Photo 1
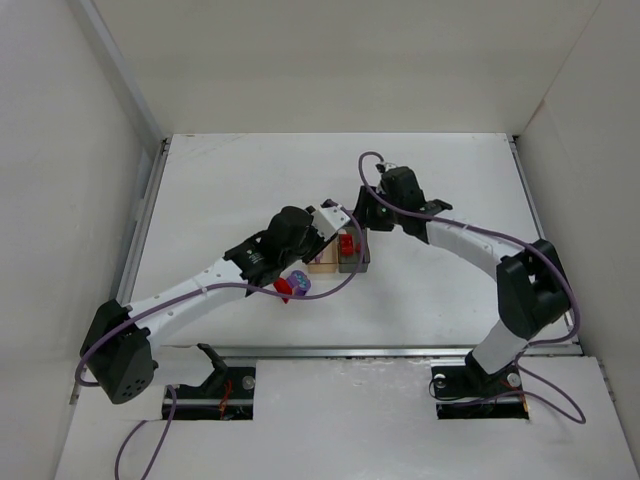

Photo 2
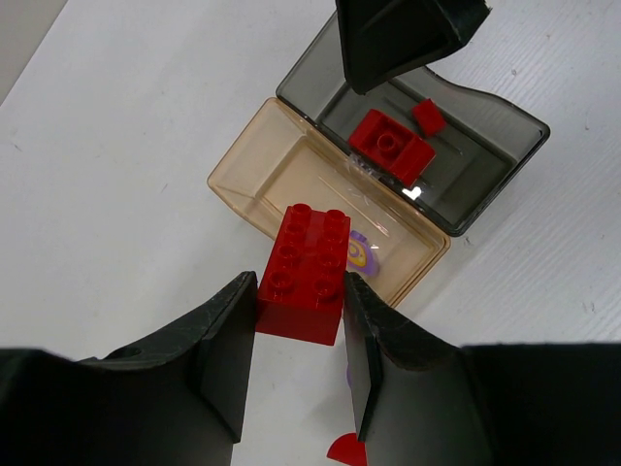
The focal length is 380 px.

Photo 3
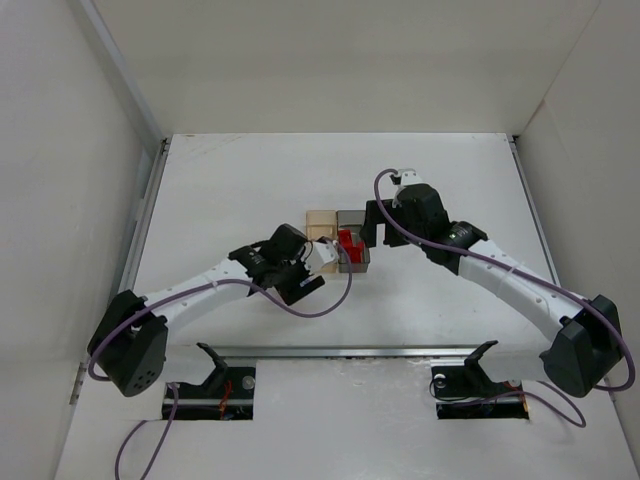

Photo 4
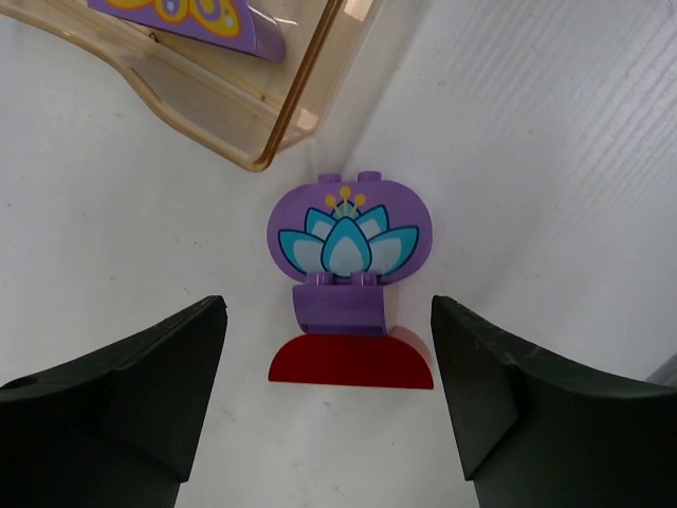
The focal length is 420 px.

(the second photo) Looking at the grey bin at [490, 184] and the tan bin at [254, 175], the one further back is the tan bin.
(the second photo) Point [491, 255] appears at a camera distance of 27 centimetres.
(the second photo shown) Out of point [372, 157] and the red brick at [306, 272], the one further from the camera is point [372, 157].
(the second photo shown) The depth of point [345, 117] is 31 centimetres.
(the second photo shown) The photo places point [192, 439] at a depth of 7 centimetres.
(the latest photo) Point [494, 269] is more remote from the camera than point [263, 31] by 4 centimetres.
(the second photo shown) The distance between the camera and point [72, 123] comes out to 42 centimetres.
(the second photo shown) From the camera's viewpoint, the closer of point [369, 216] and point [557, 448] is point [557, 448].
